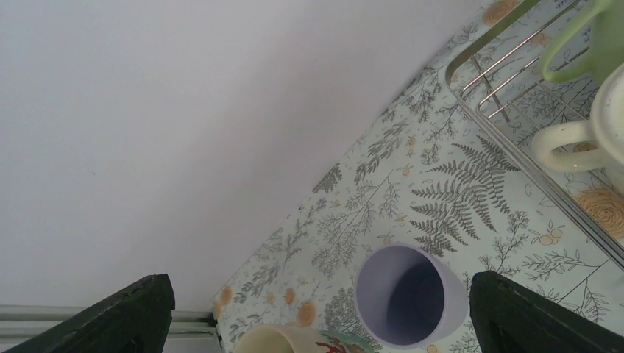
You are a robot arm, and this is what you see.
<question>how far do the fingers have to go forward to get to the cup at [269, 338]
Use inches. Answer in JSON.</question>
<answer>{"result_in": 4.8}</answer>
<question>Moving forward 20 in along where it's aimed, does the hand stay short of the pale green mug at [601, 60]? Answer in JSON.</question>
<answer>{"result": false}</answer>
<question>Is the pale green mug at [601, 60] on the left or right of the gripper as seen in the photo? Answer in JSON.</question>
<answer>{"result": "right"}</answer>
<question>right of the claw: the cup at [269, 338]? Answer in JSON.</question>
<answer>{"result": false}</answer>
